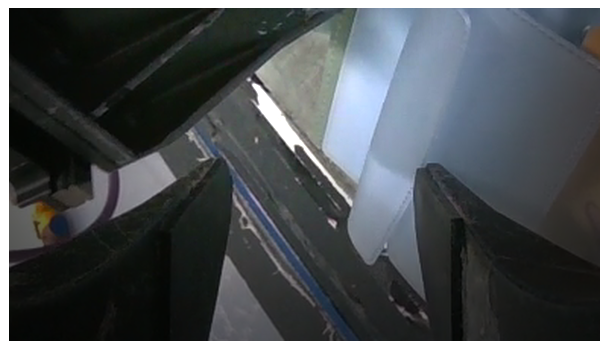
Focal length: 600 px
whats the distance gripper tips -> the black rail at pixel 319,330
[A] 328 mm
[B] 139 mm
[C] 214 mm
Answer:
B
